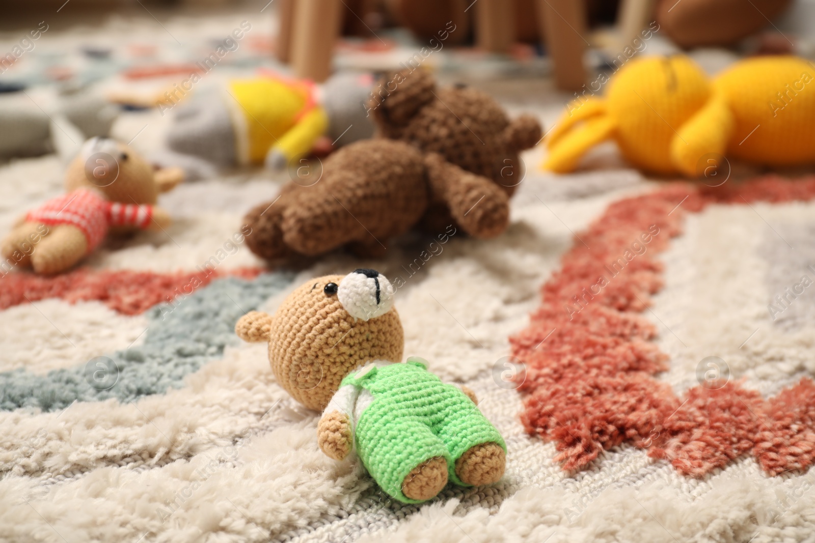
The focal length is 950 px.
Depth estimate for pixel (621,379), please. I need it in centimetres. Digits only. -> 50.8
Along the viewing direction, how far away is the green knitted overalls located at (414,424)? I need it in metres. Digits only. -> 0.433
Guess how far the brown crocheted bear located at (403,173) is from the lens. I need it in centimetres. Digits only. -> 60.0
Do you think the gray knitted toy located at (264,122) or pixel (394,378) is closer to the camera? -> pixel (394,378)
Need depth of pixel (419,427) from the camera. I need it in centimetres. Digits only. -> 43.3
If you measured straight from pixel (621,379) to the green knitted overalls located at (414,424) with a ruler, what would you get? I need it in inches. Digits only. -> 5.3
